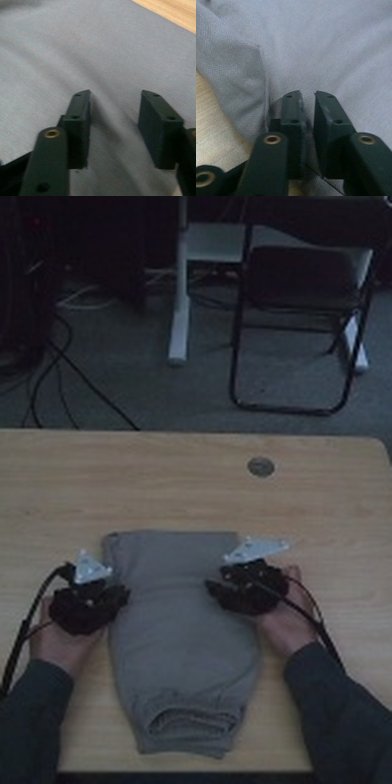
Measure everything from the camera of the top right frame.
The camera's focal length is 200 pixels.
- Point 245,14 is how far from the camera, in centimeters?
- 14.2 cm.
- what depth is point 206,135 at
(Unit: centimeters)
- 10.7 cm.
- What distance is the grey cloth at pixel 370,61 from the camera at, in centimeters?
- 13.5 cm.
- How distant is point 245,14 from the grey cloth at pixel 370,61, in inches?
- 3.6 in.
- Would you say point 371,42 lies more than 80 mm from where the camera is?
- Yes.
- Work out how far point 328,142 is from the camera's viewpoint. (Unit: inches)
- 3.0 in.
